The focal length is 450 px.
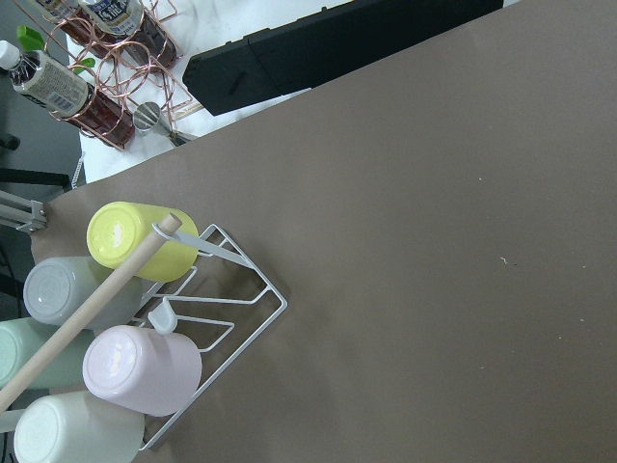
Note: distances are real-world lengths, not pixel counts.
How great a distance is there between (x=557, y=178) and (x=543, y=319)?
13.8 centimetres

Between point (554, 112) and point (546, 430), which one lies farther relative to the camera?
point (554, 112)

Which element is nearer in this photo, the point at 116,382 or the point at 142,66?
the point at 116,382

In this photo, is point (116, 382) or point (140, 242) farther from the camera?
point (140, 242)

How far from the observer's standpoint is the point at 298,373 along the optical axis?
1.530ft

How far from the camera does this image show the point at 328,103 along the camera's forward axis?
1.724ft

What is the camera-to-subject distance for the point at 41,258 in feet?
1.88

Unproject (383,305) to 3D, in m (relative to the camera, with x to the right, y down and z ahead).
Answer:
(0.076, 0.073, 0.458)

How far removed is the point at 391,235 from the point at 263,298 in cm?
15.5

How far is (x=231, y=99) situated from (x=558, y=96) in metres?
0.40

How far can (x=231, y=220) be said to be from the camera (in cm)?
52.7

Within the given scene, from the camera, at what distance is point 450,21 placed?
52.4cm

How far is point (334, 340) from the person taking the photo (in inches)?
18.28

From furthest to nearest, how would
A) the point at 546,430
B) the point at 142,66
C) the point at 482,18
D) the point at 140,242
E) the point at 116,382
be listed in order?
1. the point at 142,66
2. the point at 482,18
3. the point at 546,430
4. the point at 140,242
5. the point at 116,382

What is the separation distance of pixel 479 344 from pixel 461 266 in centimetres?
7.6

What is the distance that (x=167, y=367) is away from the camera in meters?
0.37

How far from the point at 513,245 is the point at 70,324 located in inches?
15.70

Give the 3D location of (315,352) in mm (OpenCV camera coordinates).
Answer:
(7, 123, 466)

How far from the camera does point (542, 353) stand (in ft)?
1.34

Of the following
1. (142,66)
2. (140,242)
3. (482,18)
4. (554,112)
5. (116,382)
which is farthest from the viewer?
(142,66)

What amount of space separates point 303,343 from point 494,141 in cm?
29.0

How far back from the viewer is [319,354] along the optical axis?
0.47 metres

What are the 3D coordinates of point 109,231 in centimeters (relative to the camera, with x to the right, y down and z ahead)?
(-16.6, -0.3, 37.3)
